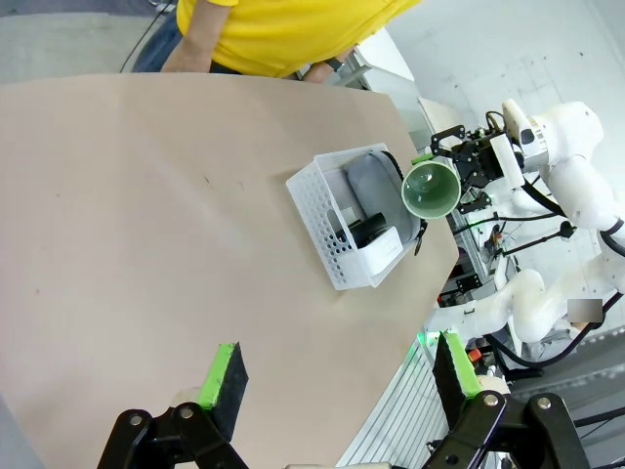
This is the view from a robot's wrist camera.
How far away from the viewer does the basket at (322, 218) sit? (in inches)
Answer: Around 20.8 in.
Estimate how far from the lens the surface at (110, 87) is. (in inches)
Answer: The surface at (110, 87) sits about 13.5 in away.
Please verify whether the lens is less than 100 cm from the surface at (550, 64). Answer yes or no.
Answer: No.
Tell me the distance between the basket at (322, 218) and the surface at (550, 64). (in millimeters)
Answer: approx 3107 mm
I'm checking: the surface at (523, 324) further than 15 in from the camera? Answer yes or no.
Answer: Yes.
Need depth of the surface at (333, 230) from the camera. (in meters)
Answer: Close to 0.550 m.
